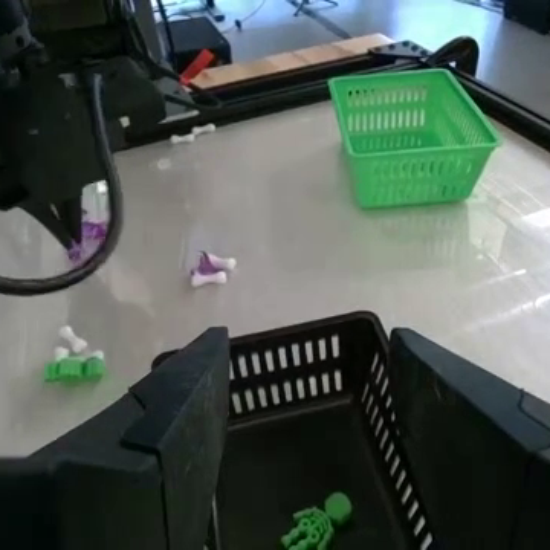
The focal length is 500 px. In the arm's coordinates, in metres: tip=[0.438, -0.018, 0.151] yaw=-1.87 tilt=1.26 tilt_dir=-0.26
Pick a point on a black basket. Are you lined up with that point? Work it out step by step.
Black basket: at (312, 442)
Going straight down, the gripper lands: below the picture
Offset right in the picture ≈ -0.007 m
Offset up in the picture ≈ 0.070 m
Picture right, in the arm's axes = (cos(yaw), sin(yaw)) = (cos(-1.87), sin(-1.87)) = (-0.295, -0.956)
Picture up, in the arm's axes = (-sin(yaw), cos(yaw)) = (0.956, -0.295)
Move = offset right · picture right + offset up · picture up = -0.007 · (-0.295, -0.956) + 0.070 · (0.956, -0.295) = (0.069, -0.014) m
Target = tip + move = (0.438, -0.018) + (0.069, -0.014) = (0.507, -0.032) m
Distance to move = √(0.069² + (-0.014)²) = 0.070 m
Lined up (within 0.02 m)? 0.070 ≥ 0.02, so no
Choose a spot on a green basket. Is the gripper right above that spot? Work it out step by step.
Green basket: at (445, 135)
Going straight down, the gripper lands: below the picture
Offset right in the picture ≈ 0.134 m
Offset up in the picture ≈ 0.359 m
Picture right, in the arm's axes = (cos(yaw), sin(yaw)) = (cos(-1.87), sin(-1.87)) = (-0.295, -0.956)
Picture up, in the arm's axes = (-sin(yaw), cos(yaw)) = (0.956, -0.295)
Move = offset right · picture right + offset up · picture up = 0.134 · (-0.295, -0.956) + 0.359 · (0.956, -0.295) = (0.304, -0.234) m
Target = tip + move = (0.438, -0.018) + (0.304, -0.234) = (0.742, -0.252) m
Distance to move = √(0.304² + (-0.234)²) = 0.384 m
Lined up (within 0.02 m)? 0.384 ≥ 0.02, so no
